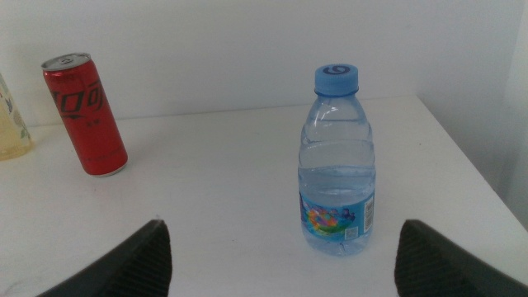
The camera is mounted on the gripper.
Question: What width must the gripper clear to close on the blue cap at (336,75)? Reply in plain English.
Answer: About 2.8 centimeters.

